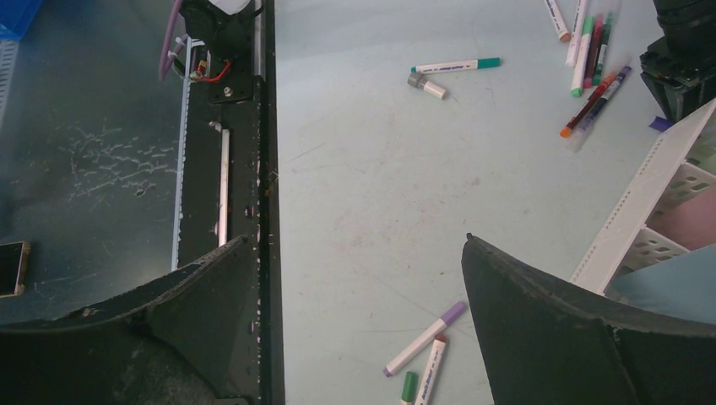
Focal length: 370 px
Operator: How far ahead of your fingertips is the purple-capped marker seen at (456, 311), counting only the way the gripper faces? Tell me briefly.
Robot: 88 millimeters.
Operator: For alignment with the purple-capped marker seen at (456, 311), is a rightward move of the end effector required?
Robot: Yes.
